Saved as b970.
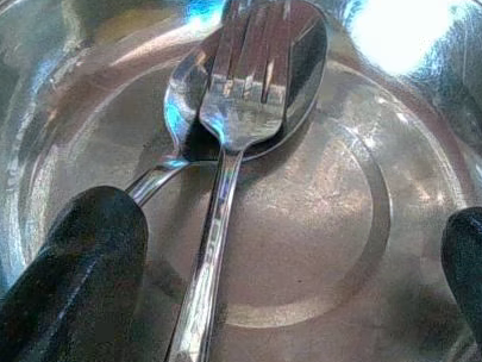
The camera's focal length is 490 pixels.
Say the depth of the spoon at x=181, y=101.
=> 13.7 cm.
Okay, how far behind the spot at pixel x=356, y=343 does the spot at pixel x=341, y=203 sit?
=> 2.0 cm.
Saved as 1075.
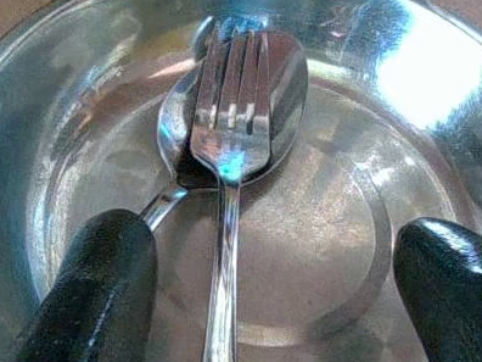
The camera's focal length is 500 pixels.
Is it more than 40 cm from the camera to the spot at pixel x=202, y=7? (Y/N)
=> N.
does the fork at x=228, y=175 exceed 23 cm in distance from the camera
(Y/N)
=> N.
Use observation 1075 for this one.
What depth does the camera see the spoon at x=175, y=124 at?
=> 14.5 cm.
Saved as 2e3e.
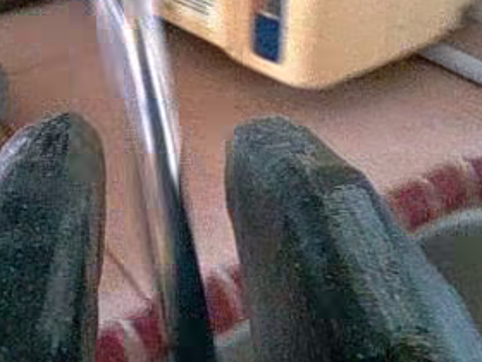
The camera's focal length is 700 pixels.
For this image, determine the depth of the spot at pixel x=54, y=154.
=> 8.3 cm.
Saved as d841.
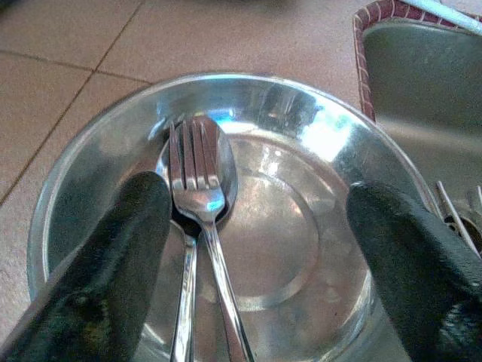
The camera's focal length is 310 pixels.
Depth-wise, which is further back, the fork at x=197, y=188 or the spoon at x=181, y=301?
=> The fork.
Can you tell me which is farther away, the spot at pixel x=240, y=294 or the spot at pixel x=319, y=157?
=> The spot at pixel x=319, y=157.
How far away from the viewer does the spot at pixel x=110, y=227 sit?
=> 6.9 cm.
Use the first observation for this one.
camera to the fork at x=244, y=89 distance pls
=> 13.4 cm.
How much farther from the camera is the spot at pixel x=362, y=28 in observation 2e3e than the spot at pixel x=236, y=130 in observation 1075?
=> 16.0 cm.
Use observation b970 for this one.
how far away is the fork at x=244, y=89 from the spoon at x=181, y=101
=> 1.8 cm.
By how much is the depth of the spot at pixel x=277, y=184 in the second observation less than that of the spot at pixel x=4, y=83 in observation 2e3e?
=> 12.7 cm.
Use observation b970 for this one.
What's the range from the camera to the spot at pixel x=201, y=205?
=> 13.1 cm.
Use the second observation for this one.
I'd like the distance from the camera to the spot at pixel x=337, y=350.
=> 12.7 cm.
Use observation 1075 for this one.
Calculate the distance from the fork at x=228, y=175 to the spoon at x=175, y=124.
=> 2.2 cm.
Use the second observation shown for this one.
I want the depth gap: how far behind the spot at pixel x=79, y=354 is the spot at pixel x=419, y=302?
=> 3.2 cm.
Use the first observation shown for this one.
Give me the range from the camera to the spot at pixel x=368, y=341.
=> 11.7 cm.
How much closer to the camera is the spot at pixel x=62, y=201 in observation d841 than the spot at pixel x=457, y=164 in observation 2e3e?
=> 16.8 cm.
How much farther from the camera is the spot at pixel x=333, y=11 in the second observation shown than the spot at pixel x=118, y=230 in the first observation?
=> 8.3 cm.
